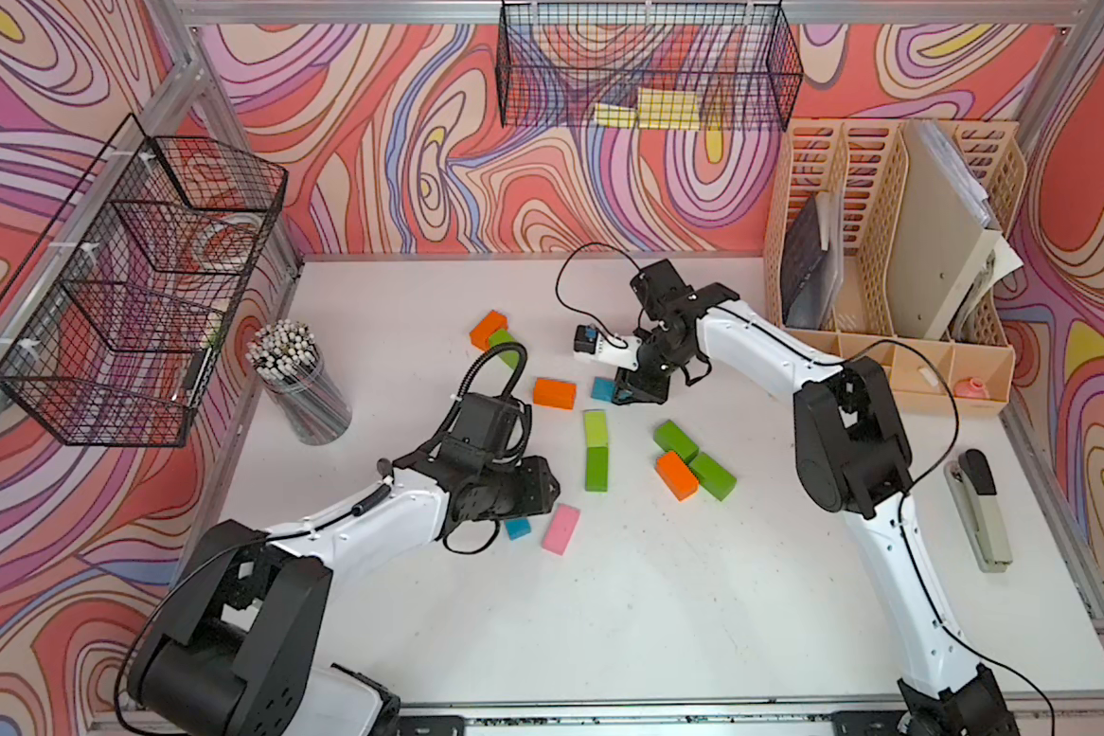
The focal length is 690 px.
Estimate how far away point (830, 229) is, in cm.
100.2
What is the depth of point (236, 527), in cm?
48.2
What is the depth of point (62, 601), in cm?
73.3
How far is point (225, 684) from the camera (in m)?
0.433
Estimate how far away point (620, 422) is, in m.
1.011
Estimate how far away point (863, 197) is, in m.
1.126
